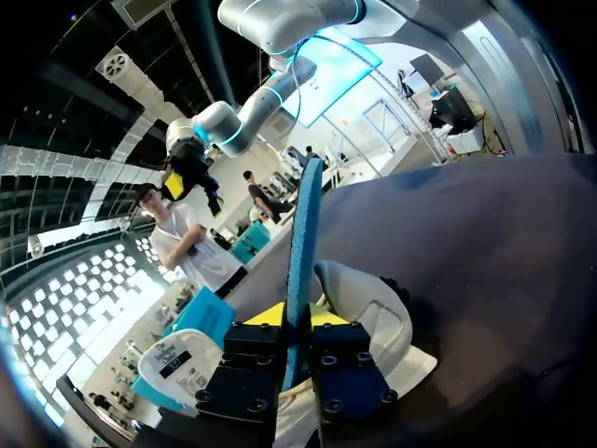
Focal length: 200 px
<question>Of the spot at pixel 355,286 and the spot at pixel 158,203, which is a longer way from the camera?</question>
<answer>My answer is the spot at pixel 158,203.</answer>
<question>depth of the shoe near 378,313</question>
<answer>Somewhere near 4.1 inches.</answer>
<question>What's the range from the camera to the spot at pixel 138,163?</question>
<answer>About 160.5 inches from the camera.</answer>
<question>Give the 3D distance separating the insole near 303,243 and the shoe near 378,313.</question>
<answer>~2.5 inches</answer>
